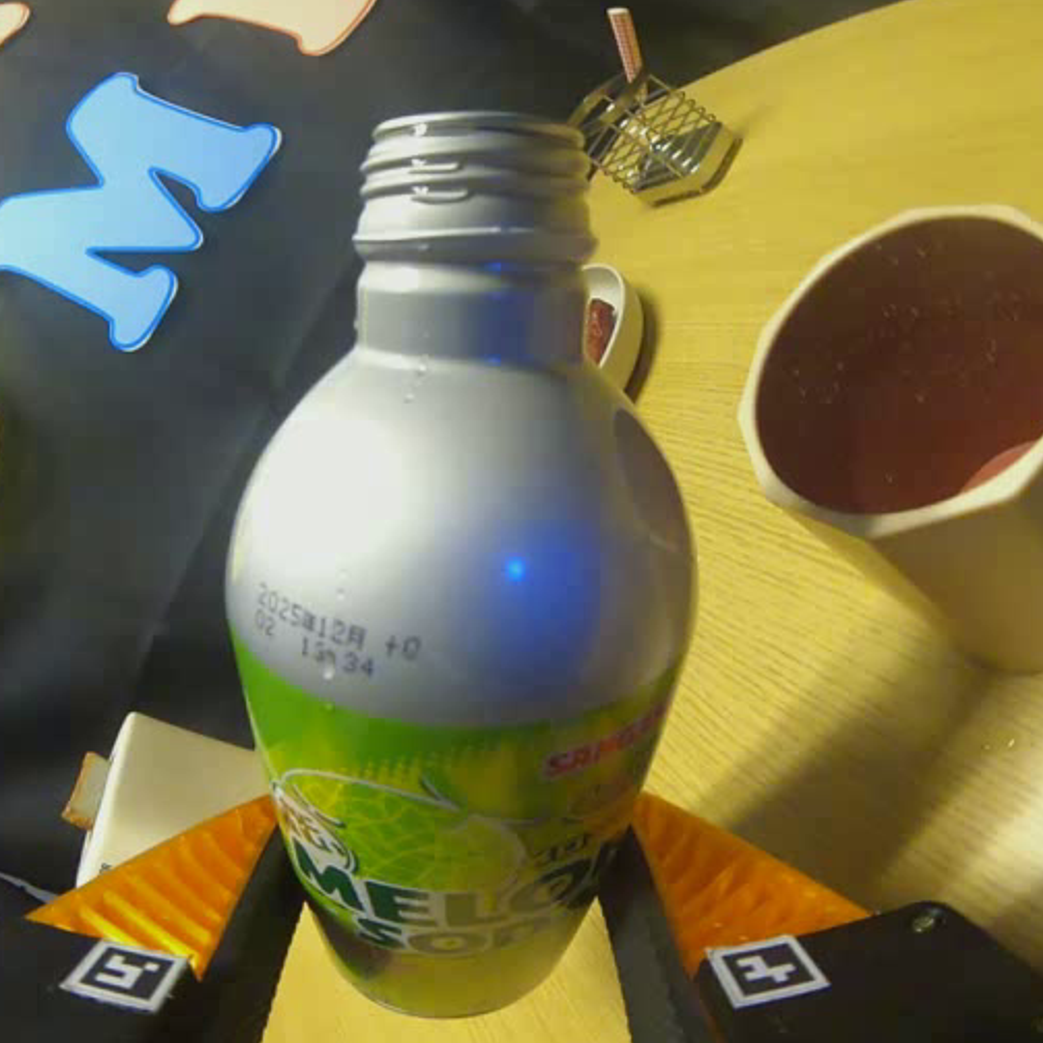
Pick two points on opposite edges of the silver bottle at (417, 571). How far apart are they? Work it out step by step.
Actual size: about 6.1 cm
Endpoints: (227, 615), (683, 510)
Apparent size = sqrt((683 - 227)^2 + (615 - 510)^2) = 468 px
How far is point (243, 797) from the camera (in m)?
0.473
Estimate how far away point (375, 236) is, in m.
0.075
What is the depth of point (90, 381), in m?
0.658
